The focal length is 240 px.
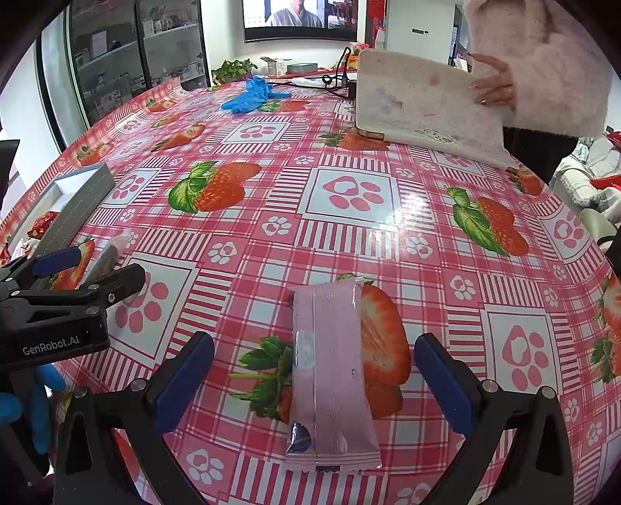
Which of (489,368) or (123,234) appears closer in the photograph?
(489,368)

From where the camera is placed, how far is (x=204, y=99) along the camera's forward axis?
42.3cm

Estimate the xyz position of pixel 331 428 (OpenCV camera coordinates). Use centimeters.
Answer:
(0.7, 6.2, 7.5)

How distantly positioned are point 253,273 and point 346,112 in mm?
302

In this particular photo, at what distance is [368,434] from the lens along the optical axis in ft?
0.24

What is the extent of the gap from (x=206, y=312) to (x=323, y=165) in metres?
0.15

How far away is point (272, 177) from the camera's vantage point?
0.621 ft

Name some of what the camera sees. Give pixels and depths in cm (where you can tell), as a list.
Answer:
- white board (422,104)
- fluffy pink sleeve (543,62)
- pink snack packet (330,373): 8.7 cm

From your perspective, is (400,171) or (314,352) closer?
(314,352)

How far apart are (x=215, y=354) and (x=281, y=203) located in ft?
0.36

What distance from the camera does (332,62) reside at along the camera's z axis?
2.13 metres

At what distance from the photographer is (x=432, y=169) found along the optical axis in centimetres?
20.7

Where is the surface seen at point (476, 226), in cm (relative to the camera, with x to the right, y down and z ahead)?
(13.0, -3.1, 15.7)

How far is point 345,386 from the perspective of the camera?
0.08 m

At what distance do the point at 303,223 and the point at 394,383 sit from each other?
4.34 inches

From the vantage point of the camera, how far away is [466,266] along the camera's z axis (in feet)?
0.44

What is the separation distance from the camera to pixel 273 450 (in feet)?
0.26

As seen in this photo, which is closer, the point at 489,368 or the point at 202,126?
the point at 489,368
